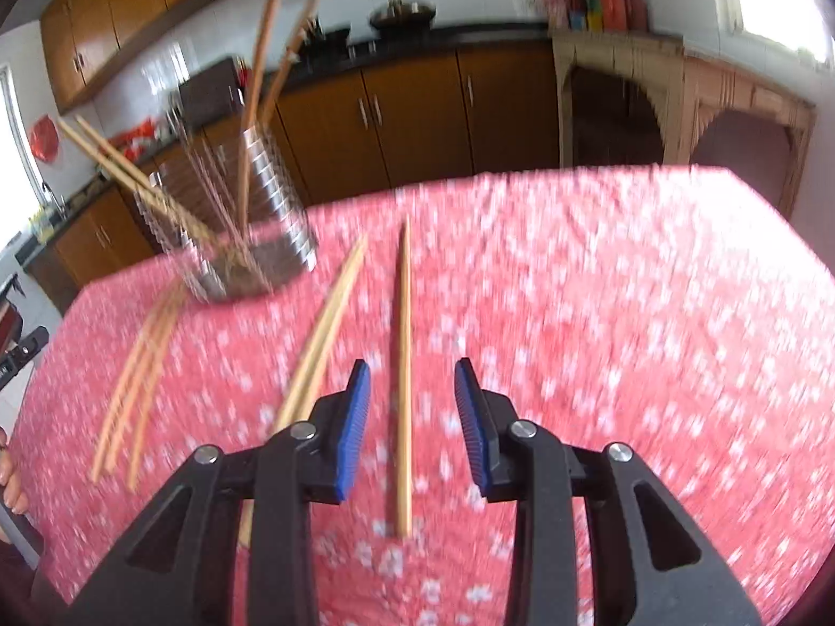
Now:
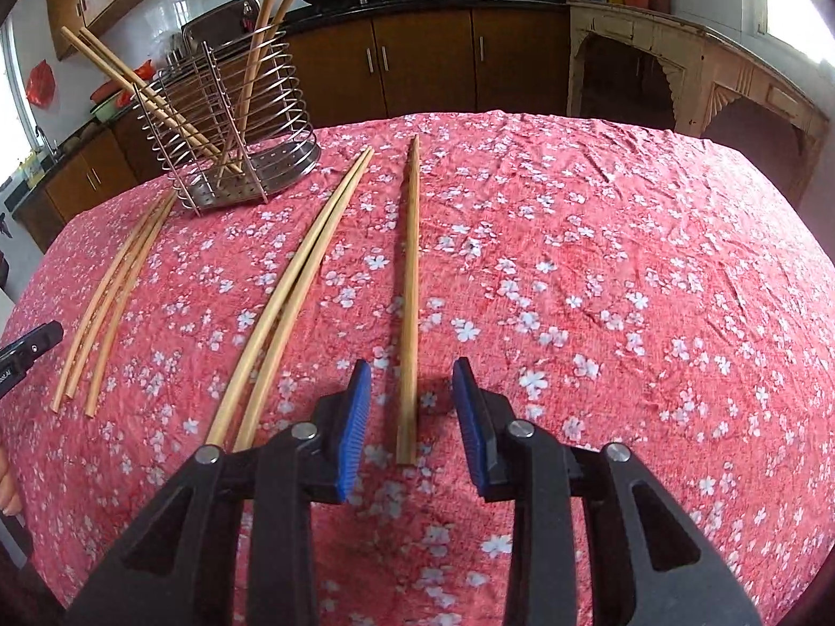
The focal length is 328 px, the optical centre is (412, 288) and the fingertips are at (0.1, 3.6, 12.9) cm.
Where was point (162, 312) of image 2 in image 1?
[189, 402]
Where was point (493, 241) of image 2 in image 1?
[478, 331]
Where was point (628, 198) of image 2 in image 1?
[609, 263]
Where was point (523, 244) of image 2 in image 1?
[505, 331]
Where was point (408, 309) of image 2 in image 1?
[402, 404]
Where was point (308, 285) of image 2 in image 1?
[317, 384]
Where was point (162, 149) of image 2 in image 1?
[167, 243]
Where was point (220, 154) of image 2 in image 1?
[224, 244]
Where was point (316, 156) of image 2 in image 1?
[313, 244]
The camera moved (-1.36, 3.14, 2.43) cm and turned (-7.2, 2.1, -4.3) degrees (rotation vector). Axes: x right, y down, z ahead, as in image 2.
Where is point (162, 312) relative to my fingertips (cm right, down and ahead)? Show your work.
In image 1: (189, 402)
Lens distortion: too large to triangulate
Estimated depth ≈ 17.1 cm
Right of the camera ≈ -16.7 cm
Down from the camera ≈ 1.6 cm
Offset = (right, down, depth) − fingertips = (-16.7, 1.6, 17.1) − (0.1, 3.6, 12.9) = (-16.8, -2.0, 4.2) cm
Would the fingertips close on that exact spot? no
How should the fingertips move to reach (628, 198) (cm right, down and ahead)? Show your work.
In image 1: (609, 263)
Lens distortion: too large to triangulate
Estimated depth ≈ 19.8 cm
Right of the camera ≈ 16.1 cm
Down from the camera ≈ -6.7 cm
Offset = (right, down, depth) − fingertips = (16.1, -6.7, 19.8) − (0.1, 3.6, 12.9) = (16.0, -10.3, 6.9) cm
Would the fingertips close on that exact spot? no
